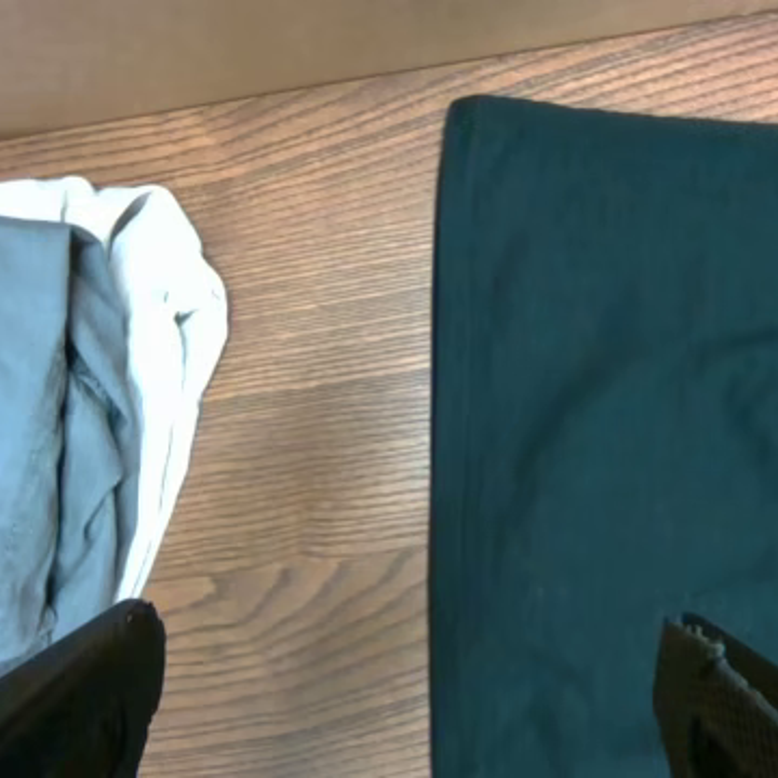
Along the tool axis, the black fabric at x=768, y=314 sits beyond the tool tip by 26.9cm.
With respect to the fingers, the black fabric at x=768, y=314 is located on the right.
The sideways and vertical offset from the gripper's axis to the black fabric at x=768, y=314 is 18.2cm to the right and 5.0cm down.
